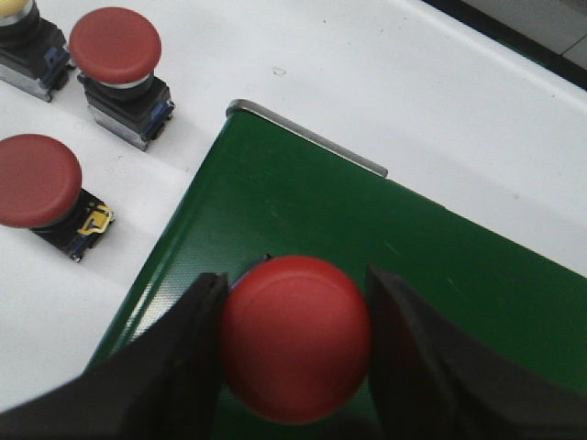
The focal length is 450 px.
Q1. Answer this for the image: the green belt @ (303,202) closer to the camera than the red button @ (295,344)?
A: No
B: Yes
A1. A

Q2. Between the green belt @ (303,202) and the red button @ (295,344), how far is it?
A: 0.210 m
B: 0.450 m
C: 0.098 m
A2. C

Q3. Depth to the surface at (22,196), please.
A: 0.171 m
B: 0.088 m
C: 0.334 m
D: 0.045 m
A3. A

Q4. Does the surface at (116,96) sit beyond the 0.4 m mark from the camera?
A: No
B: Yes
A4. A

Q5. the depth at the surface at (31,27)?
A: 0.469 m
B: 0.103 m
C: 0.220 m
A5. C

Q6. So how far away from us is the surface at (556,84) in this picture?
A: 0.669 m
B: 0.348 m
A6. B

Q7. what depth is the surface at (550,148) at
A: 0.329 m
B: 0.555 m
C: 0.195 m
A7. A

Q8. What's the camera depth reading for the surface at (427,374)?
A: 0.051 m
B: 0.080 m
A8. B

